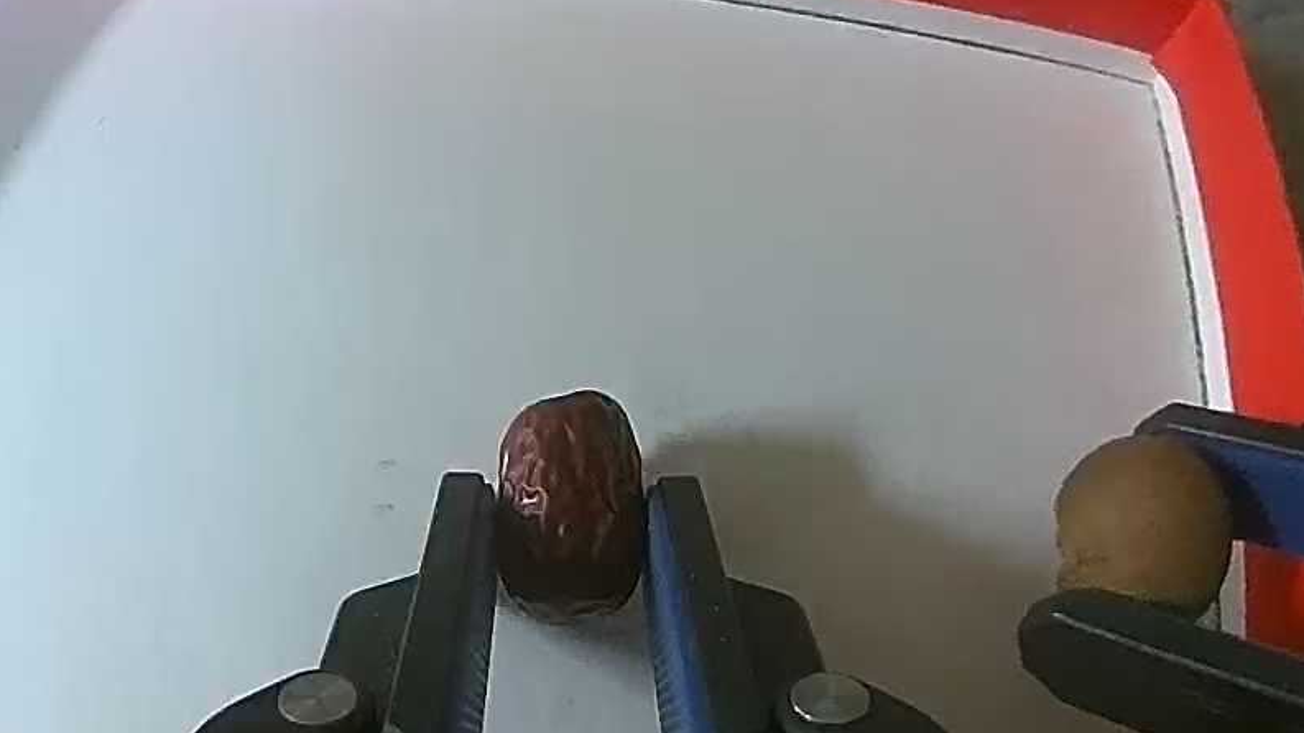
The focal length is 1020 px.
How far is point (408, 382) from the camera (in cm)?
14.6
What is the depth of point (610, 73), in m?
0.176
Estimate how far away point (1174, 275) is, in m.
0.154
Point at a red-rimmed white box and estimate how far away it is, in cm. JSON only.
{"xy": [186, 201], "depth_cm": 16.3}
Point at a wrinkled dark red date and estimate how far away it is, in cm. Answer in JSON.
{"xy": [571, 534], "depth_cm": 11.2}
